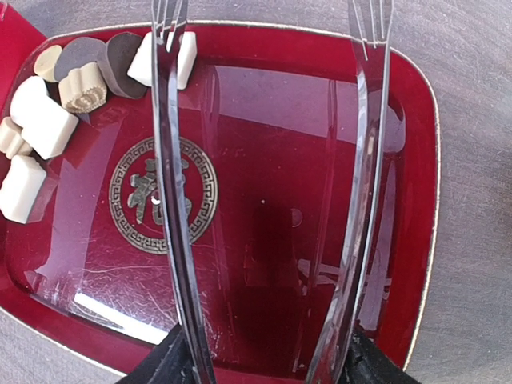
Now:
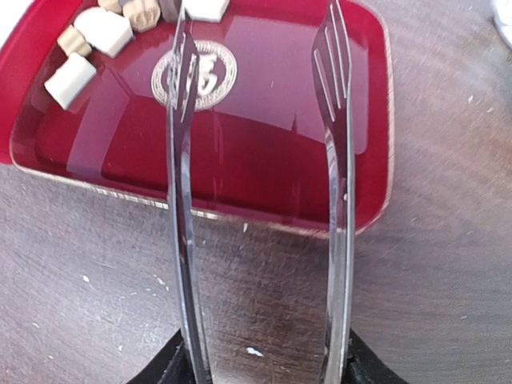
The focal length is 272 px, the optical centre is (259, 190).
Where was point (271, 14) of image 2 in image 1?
[264, 74]
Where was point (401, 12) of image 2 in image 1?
[445, 48]
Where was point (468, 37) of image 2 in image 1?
out of view
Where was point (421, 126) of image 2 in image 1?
[459, 242]
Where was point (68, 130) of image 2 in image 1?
[34, 253]
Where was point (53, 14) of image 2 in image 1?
out of view
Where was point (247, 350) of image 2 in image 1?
out of view
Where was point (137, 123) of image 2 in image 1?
[103, 261]
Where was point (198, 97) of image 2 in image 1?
hidden
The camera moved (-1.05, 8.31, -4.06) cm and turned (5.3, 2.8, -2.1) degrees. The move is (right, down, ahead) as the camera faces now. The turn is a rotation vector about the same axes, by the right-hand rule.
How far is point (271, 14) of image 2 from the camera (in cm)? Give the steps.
Match in image 1: (264, 74)
Lens distortion: too large to triangulate
Estimated depth ≈ 17.0 cm
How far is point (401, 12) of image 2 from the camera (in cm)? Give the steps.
Match in image 1: (445, 48)
Lens distortion: too large to triangulate
Estimated depth ≈ 18.0 cm
